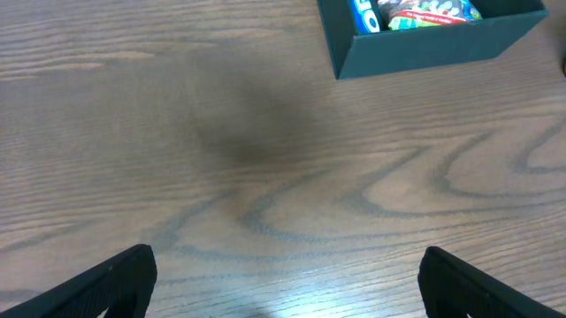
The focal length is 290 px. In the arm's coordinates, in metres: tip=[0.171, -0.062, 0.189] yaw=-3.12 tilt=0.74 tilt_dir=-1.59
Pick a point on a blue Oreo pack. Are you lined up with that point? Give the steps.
Blue Oreo pack: pixel (368, 18)
Going straight down, the gripper lands at: (276, 248)
Error right in the picture ≈ 0.093 m
Error up in the picture ≈ 0.237 m
Picture right, in the arm's axes = (cos(yaw), sin(yaw)) = (cos(-3.12), sin(-3.12)) = (-1.000, -0.022)
Picture up, in the arm's axes = (-sin(yaw), cos(yaw)) = (0.022, -1.000)
Move = error right × picture right + error up × picture up = 0.093 × (-1.000, -0.022) + 0.237 × (0.022, -1.000) = (-0.088, -0.239) m
Target = tip + move = (0.171, -0.062) + (-0.088, -0.239) = (0.083, -0.301) m
Length of the move = √((-0.088)² + (-0.239)²) = 0.255 m
Lined up (within 0.02 m)? 0.255 ≥ 0.02, so no
